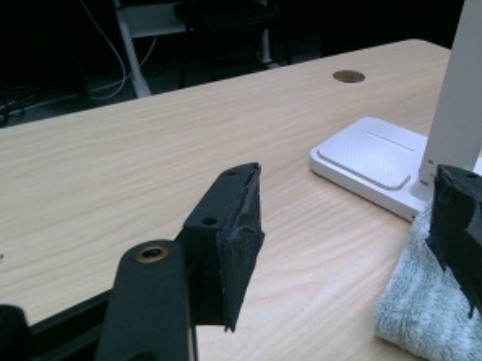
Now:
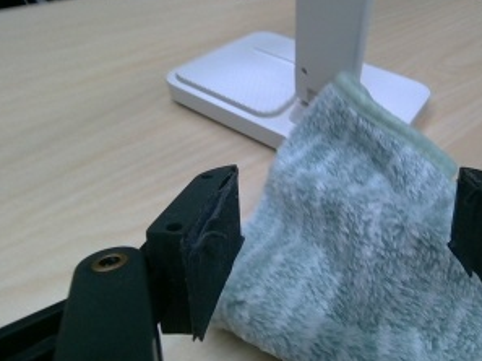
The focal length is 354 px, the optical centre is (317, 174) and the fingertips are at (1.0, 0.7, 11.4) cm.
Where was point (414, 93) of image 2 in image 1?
out of view
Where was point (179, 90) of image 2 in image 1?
[320, 164]
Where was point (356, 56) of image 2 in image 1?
[478, 150]
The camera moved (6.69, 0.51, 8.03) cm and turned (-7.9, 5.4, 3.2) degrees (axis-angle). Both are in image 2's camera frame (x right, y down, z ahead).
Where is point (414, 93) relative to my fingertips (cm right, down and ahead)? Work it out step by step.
Same point in image 1: out of view, so can't triangulate
Depth by eye ≈ 26.3 cm
Right of the camera = (x - centre x) * depth / focal length = (414 - 317) * 26.3 / 354 = 7.2 cm
Down from the camera = (y - centre y) * depth / focal length = (93 - 174) * 26.3 / 354 = -6.0 cm
Offset = (right, down, depth) - fingertips = (7.2, -6.0, 26.3) - (1.0, 0.7, 11.4) = (6.2, -6.7, 14.9) cm
Would the fingertips close on that exact spot? no
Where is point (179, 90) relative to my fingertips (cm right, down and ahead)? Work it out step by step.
Same point in image 1: (320, 164)
Lens distortion: small
Without the rotation = (320, 164) rotated by (7.9, -5.4, -3.2) degrees = (284, 115)
Parallax in x = 284 - 179 = 105 px
Pixels from centre = 284 - 317 = -33 px
Depth = (focal length * move right - pixels from centre * move ahead) / parallax = (354 * 6.69 - (-33) * 8.03) / 105 = (2368.26 - (-264.99)) / 105 = 2633.25 / 105 = 25.1 cm
Right of the camera = (x - centre x) * depth / focal length = (179 - 317) * 25.1 / 354 = -9.8 cm
Down from the camera = (y - centre y) * depth / focal length = (90 - 174) * 25.1 / 354 = -6.0 cm
Offset = (right, down, depth) - fingertips = (-9.8, -6.0, 25.1) - (1.0, 0.7, 11.4) = (-10.8, -6.7, 13.7) cm
Would the fingertips close on that exact spot? no
